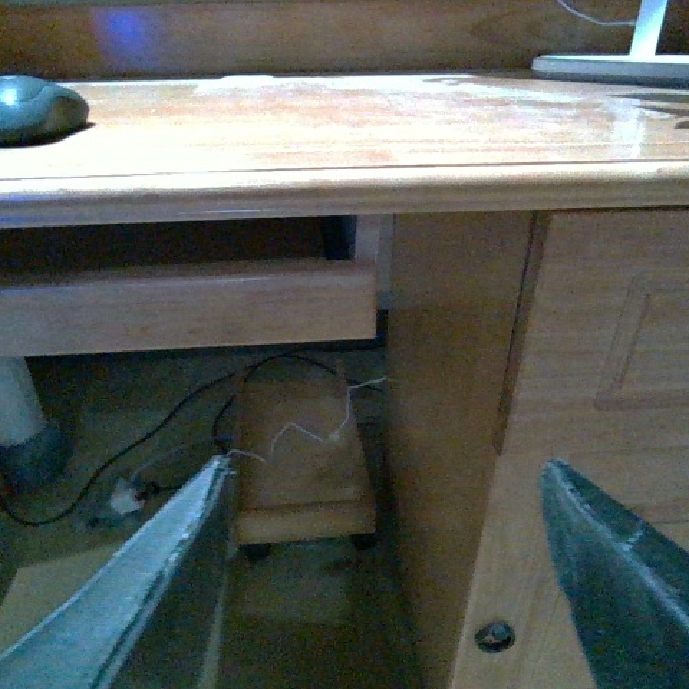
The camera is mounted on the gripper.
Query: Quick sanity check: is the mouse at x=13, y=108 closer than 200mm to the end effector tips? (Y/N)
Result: N
